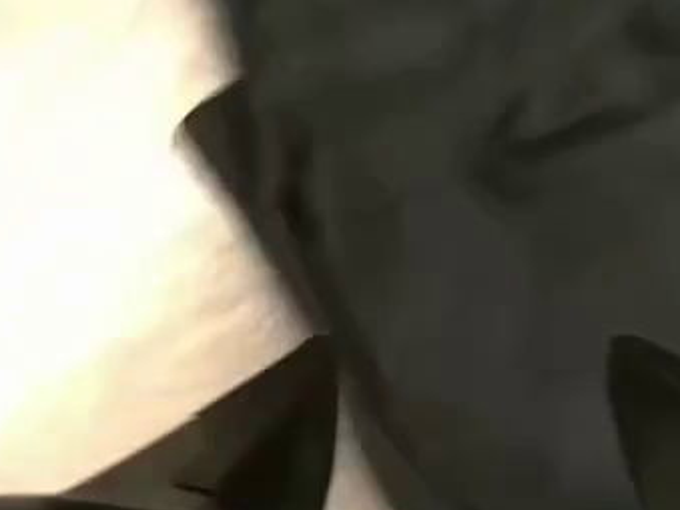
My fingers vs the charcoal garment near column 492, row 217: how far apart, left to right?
right by 1.5 centimeters
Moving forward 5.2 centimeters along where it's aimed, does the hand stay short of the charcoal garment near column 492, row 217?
yes
